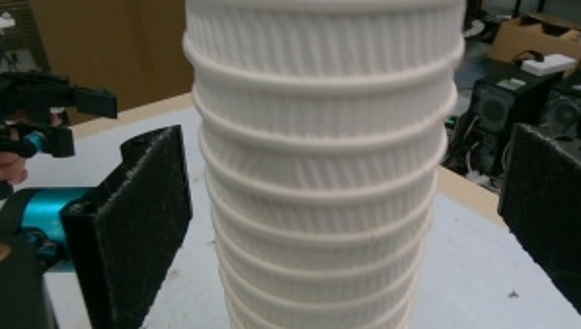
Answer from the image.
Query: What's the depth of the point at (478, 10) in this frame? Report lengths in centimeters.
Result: Its depth is about 339.7 centimeters.
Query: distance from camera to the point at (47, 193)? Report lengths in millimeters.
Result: It's roughly 87 millimeters from the lens.
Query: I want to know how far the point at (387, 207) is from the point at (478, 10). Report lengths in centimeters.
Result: Straight line: 382.5 centimeters.
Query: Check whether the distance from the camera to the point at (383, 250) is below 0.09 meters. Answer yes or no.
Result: No.
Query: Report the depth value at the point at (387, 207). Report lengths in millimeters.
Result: 122 millimeters or so.
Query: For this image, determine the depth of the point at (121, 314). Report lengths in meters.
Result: I'd say 0.079 meters.
